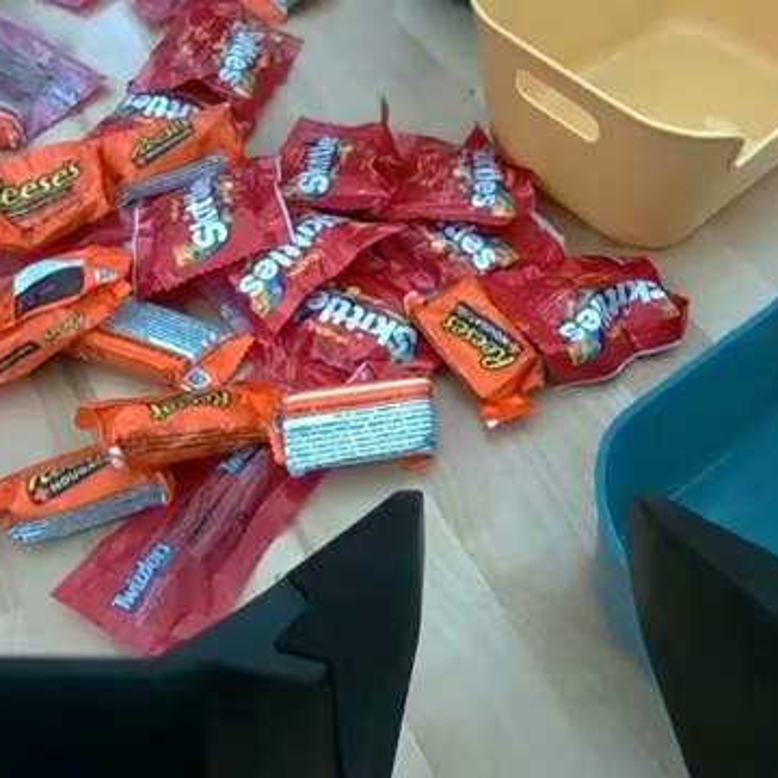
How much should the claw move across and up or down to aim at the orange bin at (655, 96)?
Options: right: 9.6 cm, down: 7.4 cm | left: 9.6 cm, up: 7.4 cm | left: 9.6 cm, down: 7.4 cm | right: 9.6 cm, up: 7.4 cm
right: 9.6 cm, up: 7.4 cm
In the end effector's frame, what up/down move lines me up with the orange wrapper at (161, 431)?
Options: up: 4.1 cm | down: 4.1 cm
down: 4.1 cm
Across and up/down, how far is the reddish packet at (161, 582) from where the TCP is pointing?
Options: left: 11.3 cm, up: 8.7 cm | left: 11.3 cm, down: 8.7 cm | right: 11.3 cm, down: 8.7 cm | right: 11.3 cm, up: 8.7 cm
left: 11.3 cm, down: 8.7 cm
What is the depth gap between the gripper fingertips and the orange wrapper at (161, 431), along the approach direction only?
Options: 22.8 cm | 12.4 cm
12.4 cm
